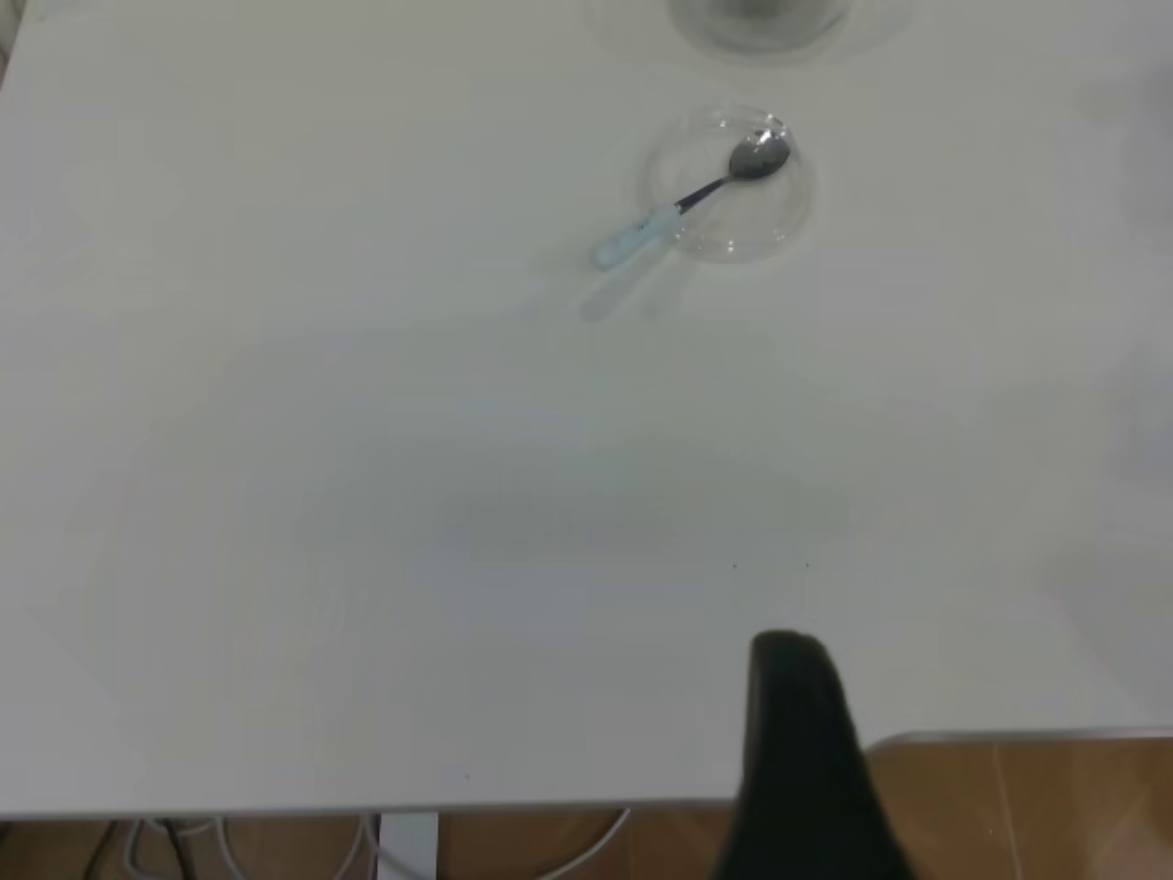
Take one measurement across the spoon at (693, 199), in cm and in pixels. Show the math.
Physical span ≈ 12.0 cm
Endpoints: (597, 264), (783, 140)
Span in the image = √((783 - 597)² + (264 - 140)²) = 224 px
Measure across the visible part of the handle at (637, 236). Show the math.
Physical span ≈ 5.0 cm
Endpoints: (596, 263), (678, 211)
Span in the image = √((678 - 596)² + (263 - 211)²) = 97 px
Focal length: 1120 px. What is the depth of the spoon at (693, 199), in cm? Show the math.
Distance = focal length · physical span / span in the image = 1120 · 12.0 / 224 = 60.0 cm
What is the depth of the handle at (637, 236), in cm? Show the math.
Distance = focal length · physical span / span in the image = 1120 · 5.0 / 97 = 57.7 cm
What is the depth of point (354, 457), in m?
0.510
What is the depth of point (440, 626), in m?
0.477
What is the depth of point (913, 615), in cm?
47.7
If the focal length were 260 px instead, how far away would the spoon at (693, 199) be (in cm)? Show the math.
Distance = focal length · physical span / span in the image = 260 · 12.0 / 224 = 13.9 cm
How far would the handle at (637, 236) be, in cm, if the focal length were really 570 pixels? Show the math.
Distance = focal length · physical span / span in the image = 570 · 5.0 / 97 = 29.4 cm
